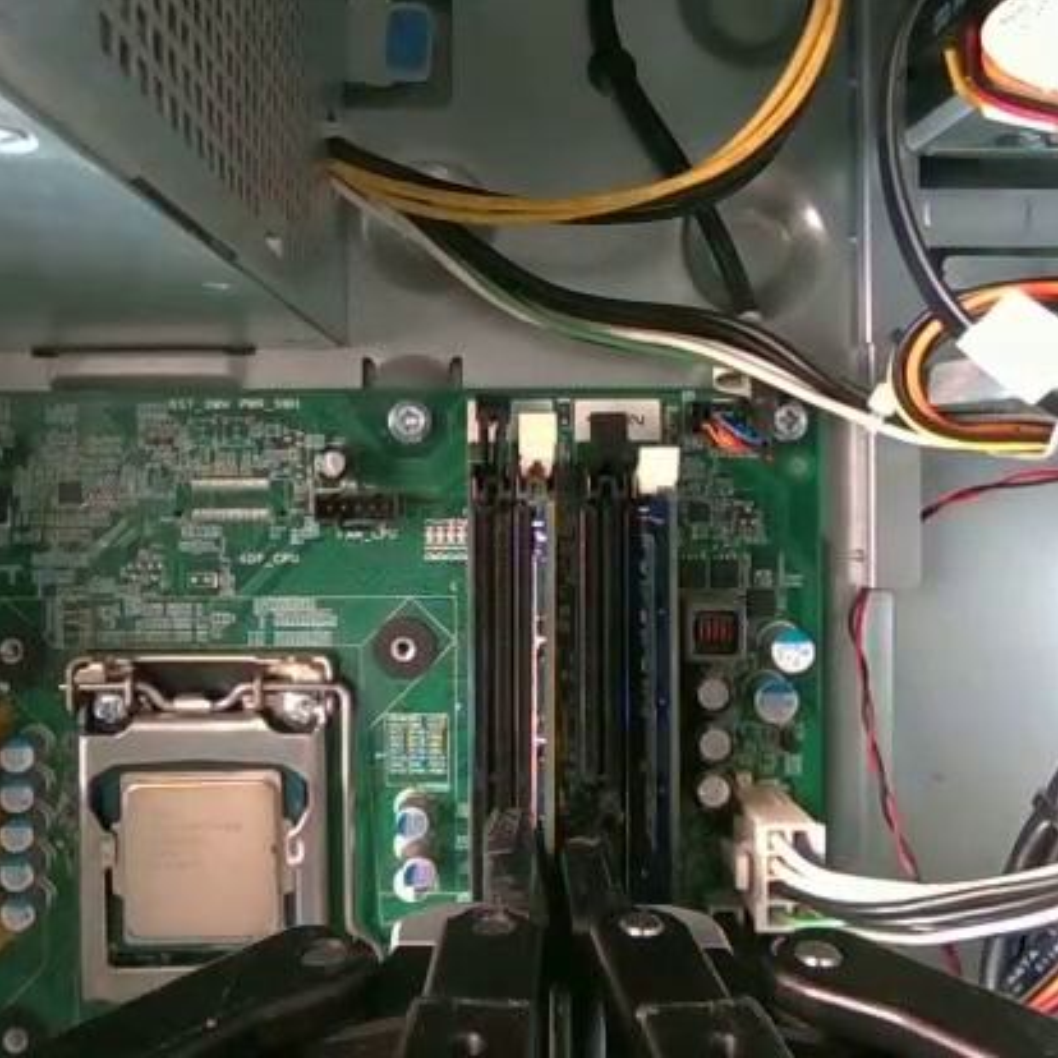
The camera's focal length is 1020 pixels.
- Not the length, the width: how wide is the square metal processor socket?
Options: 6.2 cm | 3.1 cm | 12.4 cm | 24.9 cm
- 3.1 cm
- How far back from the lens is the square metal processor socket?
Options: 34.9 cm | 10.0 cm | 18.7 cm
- 18.7 cm
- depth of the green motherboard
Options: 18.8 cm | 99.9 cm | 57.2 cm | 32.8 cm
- 18.8 cm
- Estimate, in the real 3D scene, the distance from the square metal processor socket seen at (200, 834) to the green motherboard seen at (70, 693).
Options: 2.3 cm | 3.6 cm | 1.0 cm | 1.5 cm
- 3.6 cm
